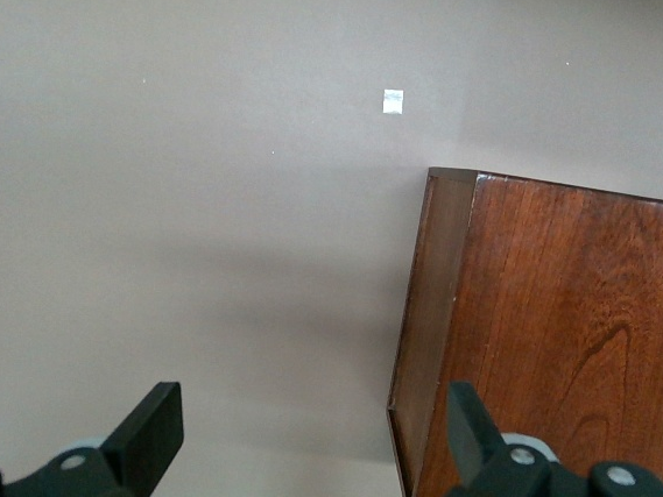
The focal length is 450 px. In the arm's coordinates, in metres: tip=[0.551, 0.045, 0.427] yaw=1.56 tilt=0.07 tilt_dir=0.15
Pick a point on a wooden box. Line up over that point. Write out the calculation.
Wooden box: pixel (562, 298)
Going straight down, the gripper lands at: (332, 219)
Error right in the image ≈ 0.204 m
Error up in the image ≈ -0.043 m
Image right, in the arm's axes = (cos(yaw), sin(yaw)) = (cos(1.56), sin(1.56)) = (0.011, 1.000)
Image up, in the arm's axes = (-sin(yaw), cos(yaw)) = (-1.000, 0.011)
Move = error right × image right + error up × image up = 0.204 × (0.011, 1.000) + (-0.043) × (-1.000, 0.011) = (0.045, 0.204) m
Goal = tip + move = (0.551, 0.045) + (0.045, 0.204) = (0.596, 0.249) m
Distance to move = √(0.045² + 0.204²) = 0.209 m
Lined up to begin with (within 0.02 m)? 0.209 ≥ 0.02, so no
